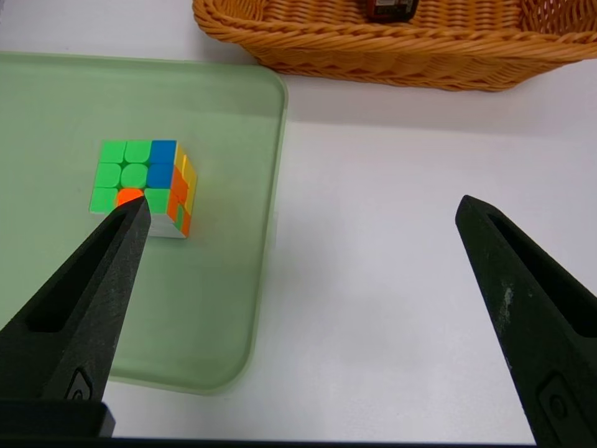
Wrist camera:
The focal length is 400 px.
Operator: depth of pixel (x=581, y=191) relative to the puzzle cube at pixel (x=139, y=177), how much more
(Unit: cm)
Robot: 5.9 cm
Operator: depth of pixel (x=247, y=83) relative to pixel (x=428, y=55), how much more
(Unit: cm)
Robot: 6.5 cm
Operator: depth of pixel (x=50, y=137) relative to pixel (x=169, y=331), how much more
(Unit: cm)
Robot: 5.2 cm
